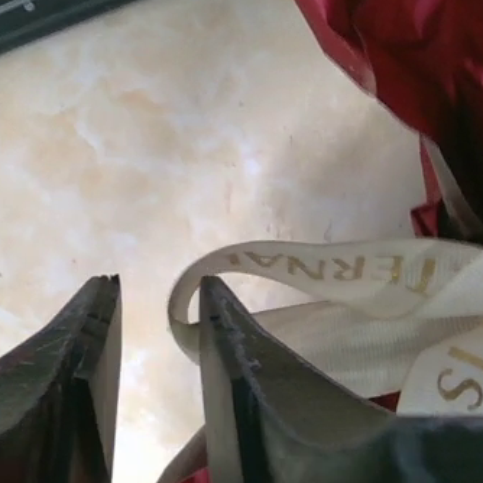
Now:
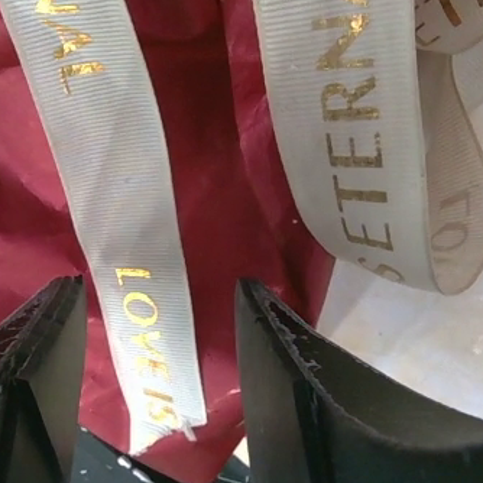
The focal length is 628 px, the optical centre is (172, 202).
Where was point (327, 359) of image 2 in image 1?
on the gripper
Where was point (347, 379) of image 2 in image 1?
on the gripper
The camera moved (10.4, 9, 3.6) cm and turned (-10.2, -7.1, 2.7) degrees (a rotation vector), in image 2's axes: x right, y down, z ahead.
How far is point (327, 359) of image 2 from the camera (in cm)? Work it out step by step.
Same point in image 1: it moves with the camera, so can't triangulate
Estimated depth ≈ 9.4 cm
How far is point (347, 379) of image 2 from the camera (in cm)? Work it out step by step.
Same point in image 1: it moves with the camera, so can't triangulate
Estimated depth ≈ 8.6 cm
